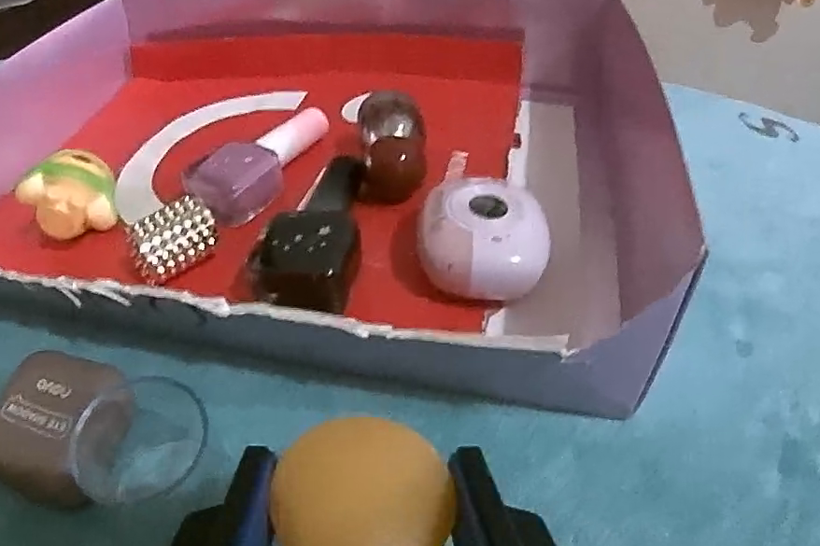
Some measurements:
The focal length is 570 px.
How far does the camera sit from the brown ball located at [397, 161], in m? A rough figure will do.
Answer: 0.22 meters
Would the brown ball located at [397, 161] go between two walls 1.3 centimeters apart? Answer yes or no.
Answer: No
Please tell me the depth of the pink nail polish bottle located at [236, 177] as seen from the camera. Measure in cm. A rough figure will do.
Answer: 23 centimeters
